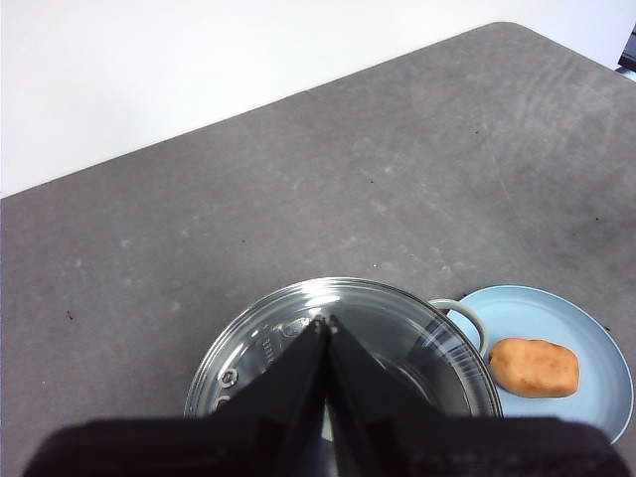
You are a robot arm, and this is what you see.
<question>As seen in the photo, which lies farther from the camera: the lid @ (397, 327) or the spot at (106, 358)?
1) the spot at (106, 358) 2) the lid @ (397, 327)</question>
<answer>1)</answer>
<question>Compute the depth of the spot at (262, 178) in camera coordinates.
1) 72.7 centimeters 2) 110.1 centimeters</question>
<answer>1)</answer>
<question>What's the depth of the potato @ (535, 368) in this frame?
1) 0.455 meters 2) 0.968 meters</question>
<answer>1)</answer>
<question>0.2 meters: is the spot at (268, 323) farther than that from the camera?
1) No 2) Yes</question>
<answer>2)</answer>
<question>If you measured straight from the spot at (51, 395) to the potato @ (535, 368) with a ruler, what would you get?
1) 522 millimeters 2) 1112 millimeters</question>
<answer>1)</answer>
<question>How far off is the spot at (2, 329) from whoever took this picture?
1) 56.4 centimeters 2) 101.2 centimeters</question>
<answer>1)</answer>
